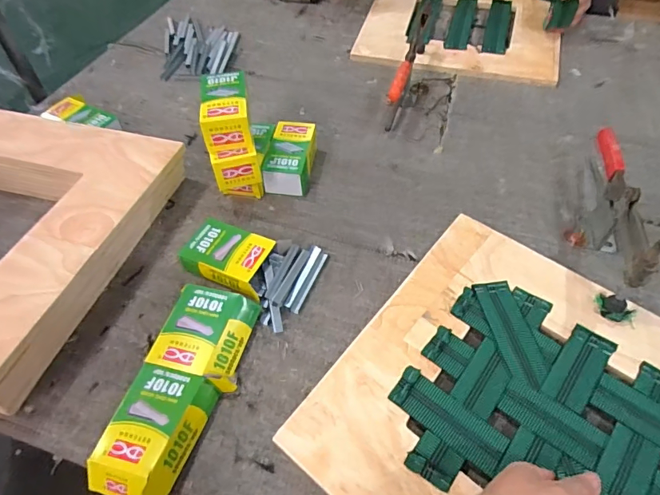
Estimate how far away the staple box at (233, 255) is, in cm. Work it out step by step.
Edges: (178, 257), (276, 242)
True size ~ 13.2 cm
Size in the image = sqrt((276 - 178)**2 + (257 - 242)**2) = 99 px
Focal length ~ 450 px
Depth = focal length * true size / size in the image = 450 * 13.2 / 99 = 60.0 cm
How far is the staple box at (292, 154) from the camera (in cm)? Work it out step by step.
Edges: (296, 122), (281, 195)
True size ~ 11.9 cm
Size in the image = sqrt((296 - 281)**2 + (195 - 122)**2) = 75 px
Depth = focal length * true size / size in the image = 450 * 11.9 / 75 = 71.4 cm
